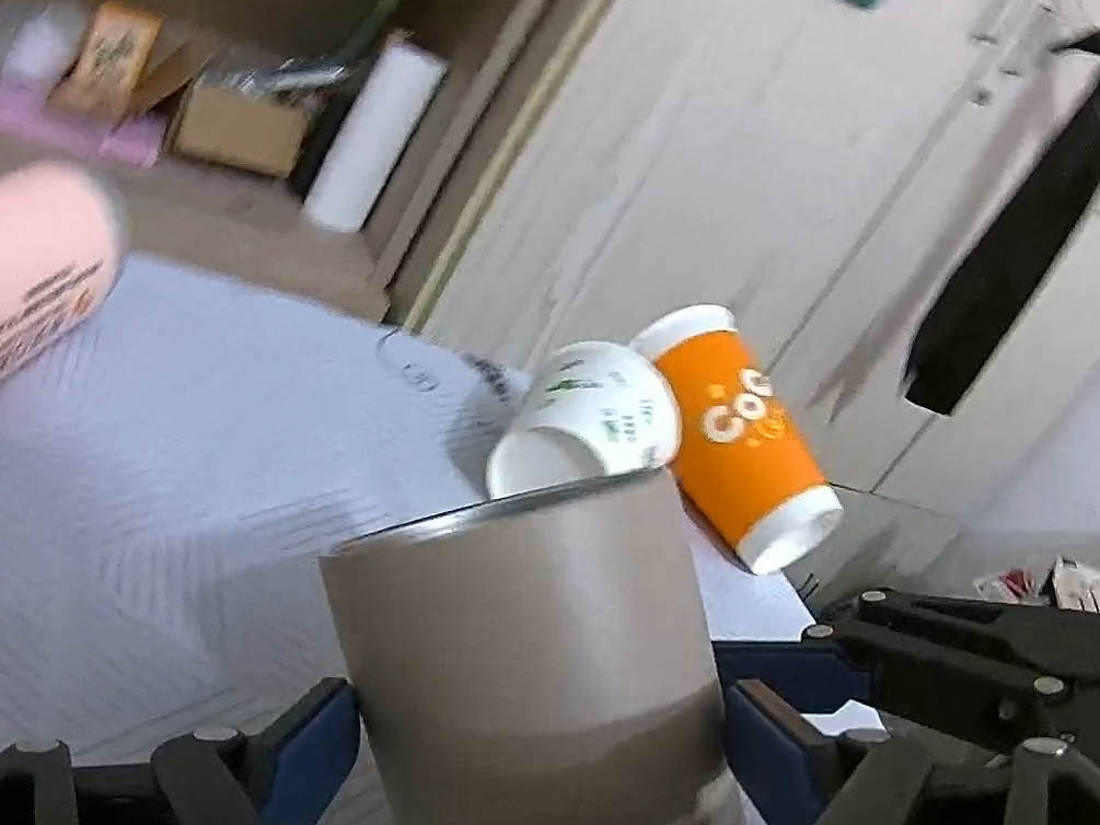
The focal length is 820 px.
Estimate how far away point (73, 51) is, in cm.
59.5
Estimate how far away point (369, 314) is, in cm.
67.7
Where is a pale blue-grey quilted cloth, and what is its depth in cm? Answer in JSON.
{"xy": [90, 566], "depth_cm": 20.2}
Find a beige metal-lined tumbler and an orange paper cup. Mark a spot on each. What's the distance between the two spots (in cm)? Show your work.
Beige metal-lined tumbler: at (528, 655), depth ~ 12.0 cm
Orange paper cup: at (747, 467), depth ~ 40.5 cm
Difference in the image plane ~ 11.6 cm
Depth difference = 40.5 - 12.0 = 28.5 cm
Straight-line distance = sqrt(difference in the image plane**2 + depth difference**2) = sqrt(11.6**2 + 28.5**2) = 30.8 cm
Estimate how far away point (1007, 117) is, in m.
0.704
